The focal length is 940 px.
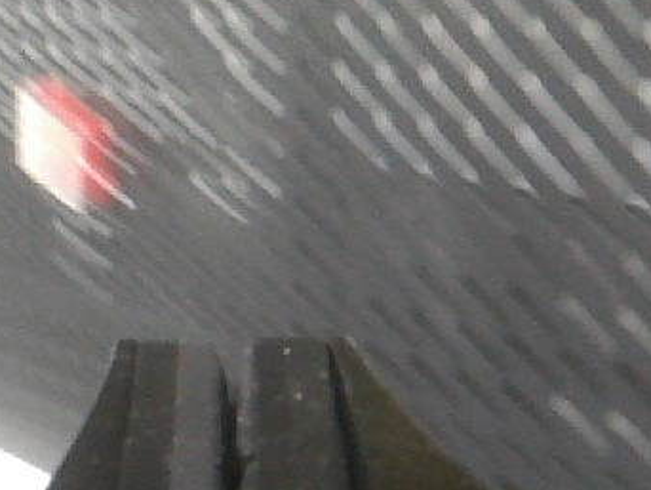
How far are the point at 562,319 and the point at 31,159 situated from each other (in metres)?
0.24

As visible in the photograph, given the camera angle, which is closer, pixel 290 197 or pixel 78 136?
pixel 290 197

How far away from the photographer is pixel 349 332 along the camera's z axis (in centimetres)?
33.2

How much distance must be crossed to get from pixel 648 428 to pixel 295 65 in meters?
0.15

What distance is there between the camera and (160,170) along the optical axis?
36.6cm

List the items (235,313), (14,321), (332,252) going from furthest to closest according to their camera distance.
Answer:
(14,321), (235,313), (332,252)

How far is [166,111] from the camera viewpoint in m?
0.36

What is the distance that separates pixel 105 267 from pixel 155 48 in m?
0.10

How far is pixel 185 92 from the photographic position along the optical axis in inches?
13.80

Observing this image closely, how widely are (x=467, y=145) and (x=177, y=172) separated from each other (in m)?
0.12

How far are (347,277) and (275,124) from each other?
59 millimetres

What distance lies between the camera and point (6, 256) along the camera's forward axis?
1.426 ft

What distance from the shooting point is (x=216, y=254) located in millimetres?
360

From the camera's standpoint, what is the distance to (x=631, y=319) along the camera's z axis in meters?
0.28

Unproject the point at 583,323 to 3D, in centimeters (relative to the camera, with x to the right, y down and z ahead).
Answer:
(7.4, 2.2, 28.6)

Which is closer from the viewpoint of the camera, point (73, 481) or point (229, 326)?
point (73, 481)

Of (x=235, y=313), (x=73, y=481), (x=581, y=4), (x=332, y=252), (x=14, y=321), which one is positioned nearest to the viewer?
(x=73, y=481)

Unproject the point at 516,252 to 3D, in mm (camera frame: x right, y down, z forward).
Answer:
(57, 2, 292)

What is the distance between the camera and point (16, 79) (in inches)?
15.91

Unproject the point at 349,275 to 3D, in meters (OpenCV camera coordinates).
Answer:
(0.008, 0.010, 0.327)

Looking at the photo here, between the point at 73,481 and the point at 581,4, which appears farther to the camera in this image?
the point at 581,4

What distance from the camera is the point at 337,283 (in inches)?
13.02

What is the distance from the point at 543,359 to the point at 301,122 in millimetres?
109
